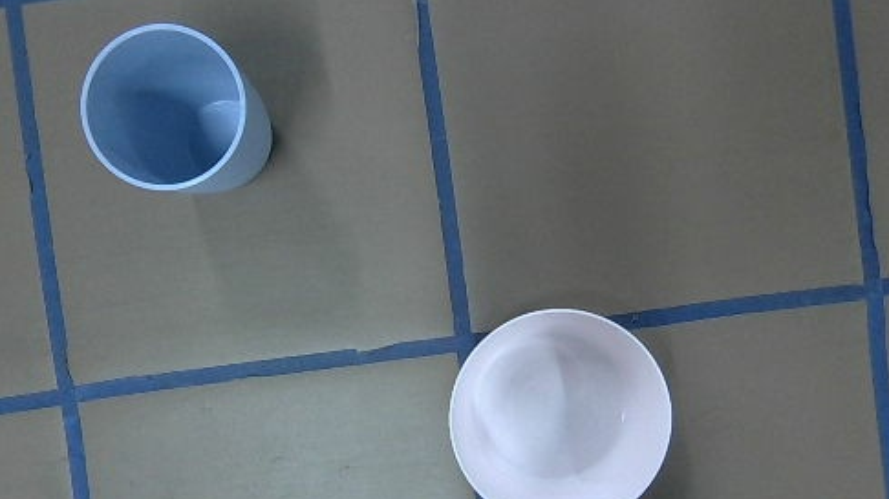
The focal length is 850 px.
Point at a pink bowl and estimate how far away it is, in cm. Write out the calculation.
Location: (560, 421)
Edges: (449, 420), (672, 420)
Size in the image = 672 - 449 = 223 px
True size: about 12.3 cm
Distance = focal length * true size / size in the image = 850 * 12.3 / 223 = 46.9 cm
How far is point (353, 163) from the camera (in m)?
0.508
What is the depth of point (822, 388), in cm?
50.2
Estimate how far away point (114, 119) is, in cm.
43.3
